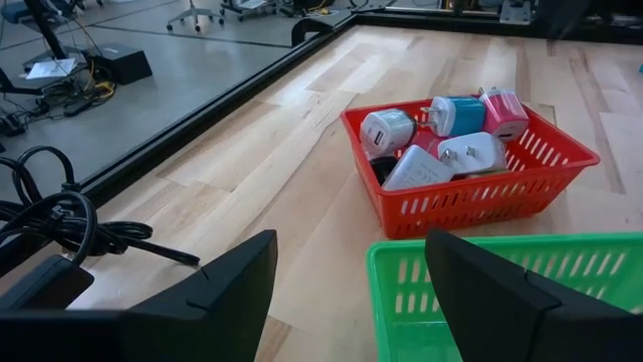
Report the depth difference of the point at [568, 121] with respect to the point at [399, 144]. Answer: 10.5 cm
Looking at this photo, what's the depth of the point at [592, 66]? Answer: 47.4 cm
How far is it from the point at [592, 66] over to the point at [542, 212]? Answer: 37.0 cm
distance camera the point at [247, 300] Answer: 7.6 cm
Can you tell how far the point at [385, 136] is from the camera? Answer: 24.8 cm
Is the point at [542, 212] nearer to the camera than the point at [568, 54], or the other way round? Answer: the point at [542, 212]
